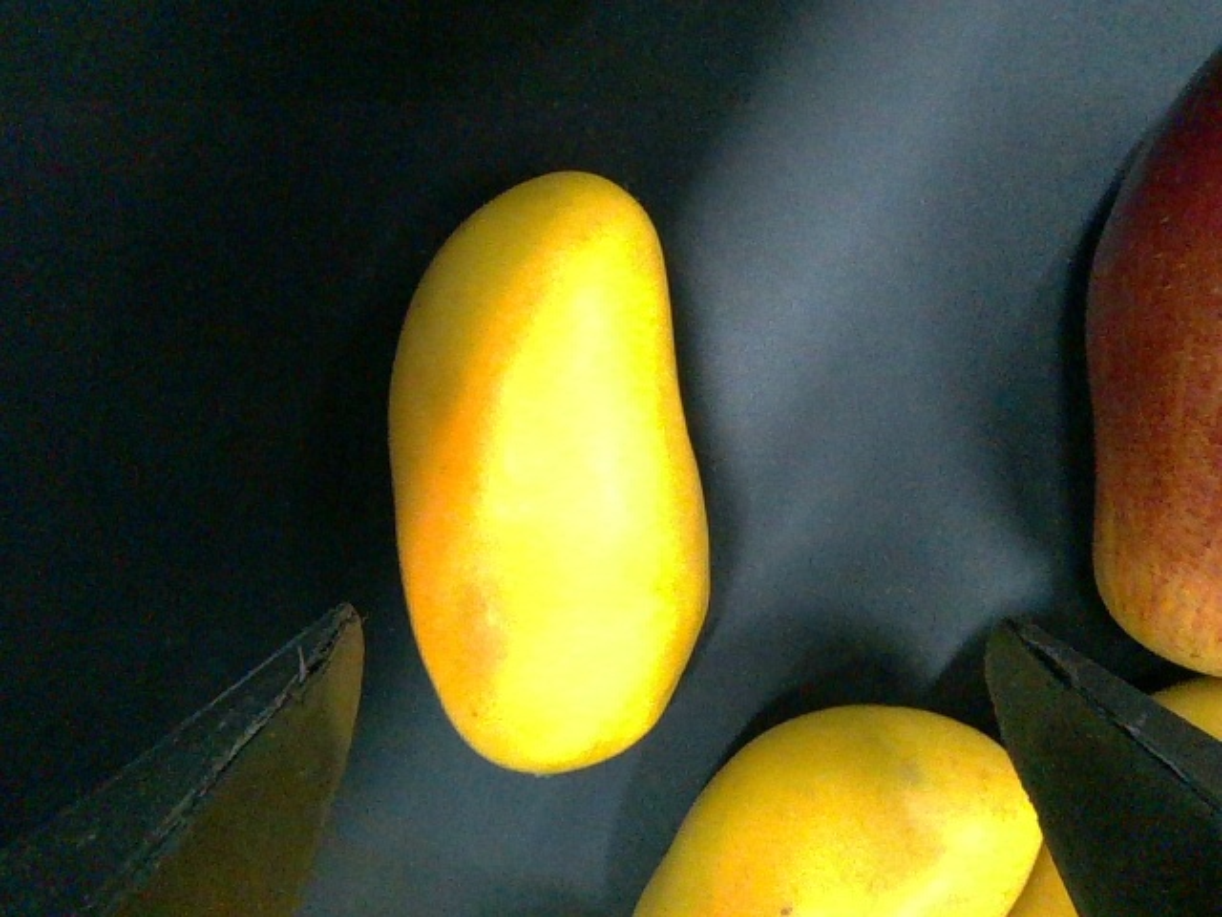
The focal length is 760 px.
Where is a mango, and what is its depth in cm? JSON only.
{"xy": [548, 469], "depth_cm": 13.6}
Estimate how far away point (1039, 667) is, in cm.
8.9
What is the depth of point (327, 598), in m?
0.197
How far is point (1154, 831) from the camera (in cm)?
7.3
